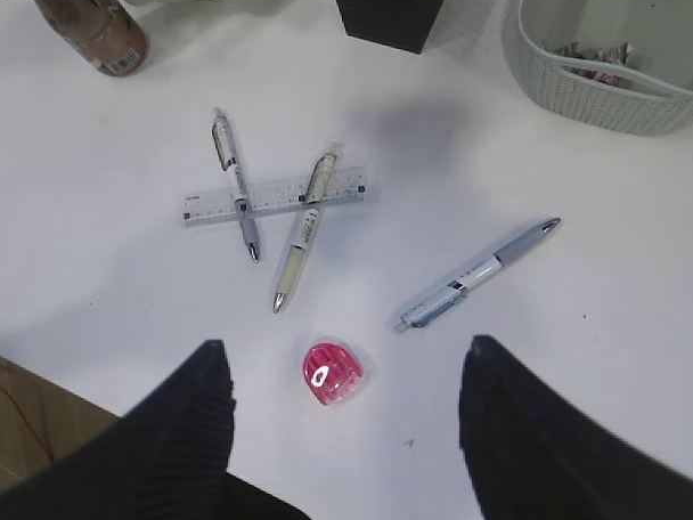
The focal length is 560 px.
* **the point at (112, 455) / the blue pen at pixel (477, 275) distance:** 35.9 cm
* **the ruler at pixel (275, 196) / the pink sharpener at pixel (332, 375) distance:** 15.5 cm
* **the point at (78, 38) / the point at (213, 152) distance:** 14.6 cm
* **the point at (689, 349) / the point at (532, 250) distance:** 11.9 cm
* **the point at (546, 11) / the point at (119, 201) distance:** 39.5 cm
